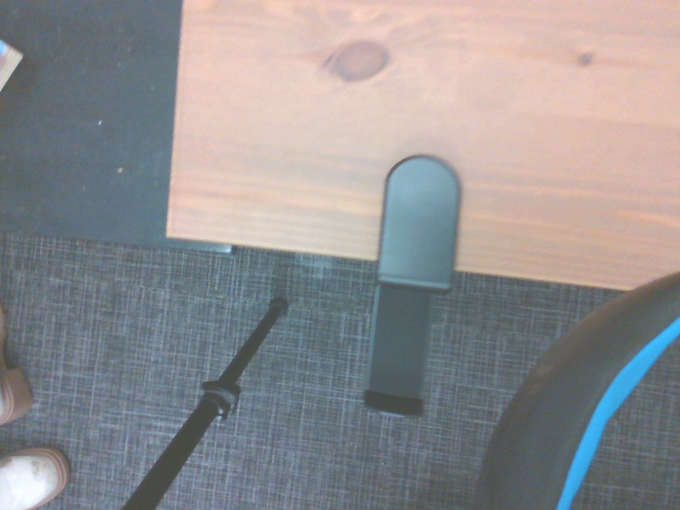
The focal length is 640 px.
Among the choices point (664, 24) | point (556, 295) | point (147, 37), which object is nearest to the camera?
point (664, 24)

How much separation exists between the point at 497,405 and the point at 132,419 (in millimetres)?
612

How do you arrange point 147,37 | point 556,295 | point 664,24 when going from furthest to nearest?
1. point 556,295
2. point 147,37
3. point 664,24

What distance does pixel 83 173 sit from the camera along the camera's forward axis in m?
0.644

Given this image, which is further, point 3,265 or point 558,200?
point 3,265

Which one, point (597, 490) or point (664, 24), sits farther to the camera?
point (597, 490)

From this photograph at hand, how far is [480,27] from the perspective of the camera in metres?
0.343

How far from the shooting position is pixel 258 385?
1.086 meters

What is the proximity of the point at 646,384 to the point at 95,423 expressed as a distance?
914 mm

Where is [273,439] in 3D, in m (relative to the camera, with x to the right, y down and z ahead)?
(-0.114, 0.319, 1.085)

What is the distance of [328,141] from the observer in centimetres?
34.9

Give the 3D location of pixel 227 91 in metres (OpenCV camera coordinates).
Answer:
(-0.062, -0.086, 0.352)

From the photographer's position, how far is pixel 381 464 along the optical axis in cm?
107.4

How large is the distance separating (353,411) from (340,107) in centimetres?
80.7

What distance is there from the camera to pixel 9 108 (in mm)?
651

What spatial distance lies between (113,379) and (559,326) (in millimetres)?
748

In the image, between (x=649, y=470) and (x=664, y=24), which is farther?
(x=649, y=470)

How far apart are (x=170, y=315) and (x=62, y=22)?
1.842ft

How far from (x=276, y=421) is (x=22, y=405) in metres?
0.421

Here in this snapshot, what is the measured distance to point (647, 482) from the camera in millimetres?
1052

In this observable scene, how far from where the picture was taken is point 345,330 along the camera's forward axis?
3.522 ft

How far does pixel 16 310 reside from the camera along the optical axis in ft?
3.643

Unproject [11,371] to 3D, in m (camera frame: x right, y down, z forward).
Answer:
(-0.549, 0.203, 1.081)
